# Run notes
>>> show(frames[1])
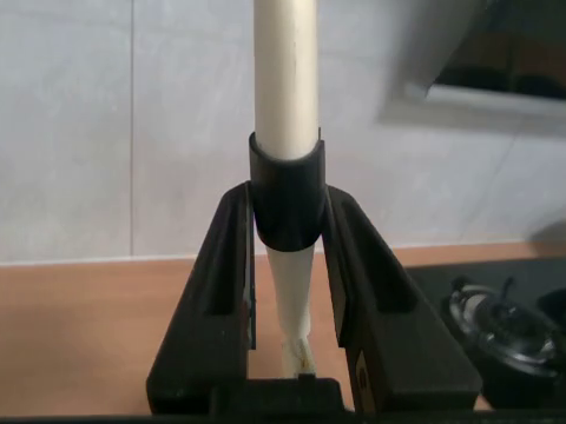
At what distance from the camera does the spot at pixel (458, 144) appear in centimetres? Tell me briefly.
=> Approximately 73.7 centimeters.
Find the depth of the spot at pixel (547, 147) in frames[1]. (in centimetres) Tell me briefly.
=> About 75.3 centimeters from the camera.
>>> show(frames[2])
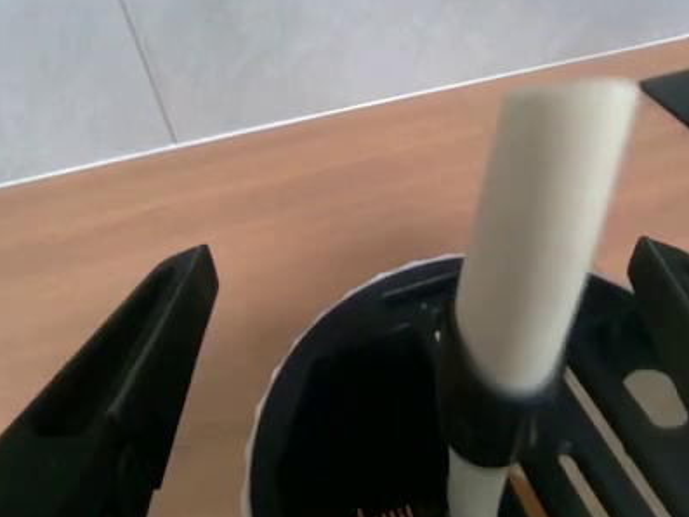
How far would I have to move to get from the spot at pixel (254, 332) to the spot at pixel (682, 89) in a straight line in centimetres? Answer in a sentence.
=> They're about 48.8 centimeters apart.
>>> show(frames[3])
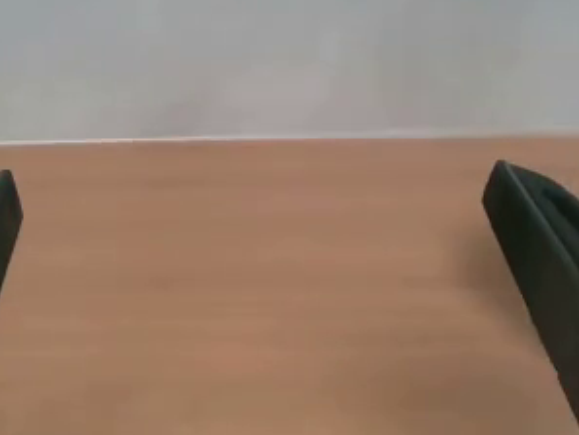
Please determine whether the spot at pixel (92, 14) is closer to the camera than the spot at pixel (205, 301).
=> No
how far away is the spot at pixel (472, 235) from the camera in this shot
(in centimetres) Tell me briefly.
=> Maybe 71.2 centimeters.
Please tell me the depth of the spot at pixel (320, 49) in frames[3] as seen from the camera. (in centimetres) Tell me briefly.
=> Looks like 86.2 centimeters.
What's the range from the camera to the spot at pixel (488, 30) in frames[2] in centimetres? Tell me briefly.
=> Somewhere near 62.6 centimeters.
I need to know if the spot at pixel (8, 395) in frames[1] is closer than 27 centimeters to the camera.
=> No
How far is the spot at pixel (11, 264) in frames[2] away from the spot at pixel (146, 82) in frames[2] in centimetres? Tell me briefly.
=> Looks like 21.4 centimeters.
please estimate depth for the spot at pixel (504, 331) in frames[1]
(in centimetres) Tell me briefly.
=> About 60.7 centimeters from the camera.
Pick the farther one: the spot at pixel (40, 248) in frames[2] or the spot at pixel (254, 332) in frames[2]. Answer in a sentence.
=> It would be the spot at pixel (40, 248) in frames[2].
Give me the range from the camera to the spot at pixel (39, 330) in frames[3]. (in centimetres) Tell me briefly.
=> 54.5 centimeters from the camera.
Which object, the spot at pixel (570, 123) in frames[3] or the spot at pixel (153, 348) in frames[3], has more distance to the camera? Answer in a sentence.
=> The spot at pixel (570, 123) in frames[3] is deeper.
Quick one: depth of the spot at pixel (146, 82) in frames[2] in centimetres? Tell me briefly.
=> Depth: 56.9 centimeters.
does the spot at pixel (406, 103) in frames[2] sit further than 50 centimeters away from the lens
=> Yes
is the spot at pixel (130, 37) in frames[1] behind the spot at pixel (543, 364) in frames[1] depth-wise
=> No
